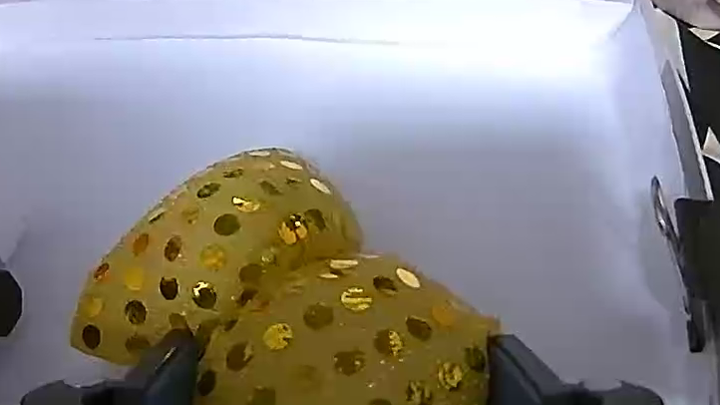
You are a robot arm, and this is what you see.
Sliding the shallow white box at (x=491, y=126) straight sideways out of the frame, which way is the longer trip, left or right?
Left.
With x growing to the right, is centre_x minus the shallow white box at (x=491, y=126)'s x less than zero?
Yes.
